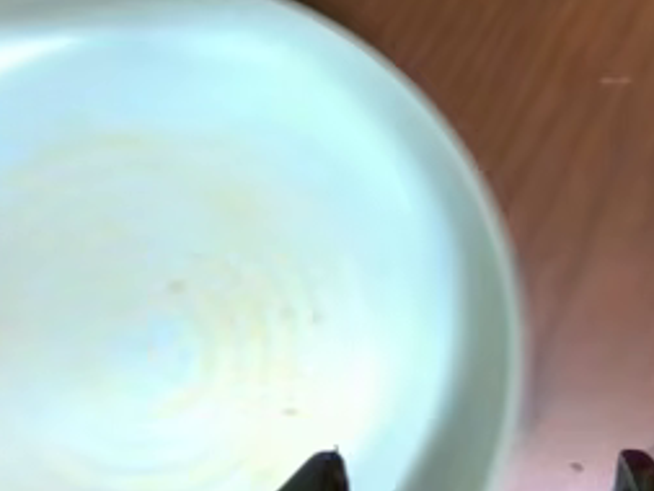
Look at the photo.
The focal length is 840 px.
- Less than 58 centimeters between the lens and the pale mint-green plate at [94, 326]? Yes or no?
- yes
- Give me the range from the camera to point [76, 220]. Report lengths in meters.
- 0.236 meters
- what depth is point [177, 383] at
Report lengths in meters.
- 0.241 meters
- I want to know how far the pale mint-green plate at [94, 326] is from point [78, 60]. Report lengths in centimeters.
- 7.0 centimeters
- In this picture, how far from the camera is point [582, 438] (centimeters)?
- 25.2 centimeters
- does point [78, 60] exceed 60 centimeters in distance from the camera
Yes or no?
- no
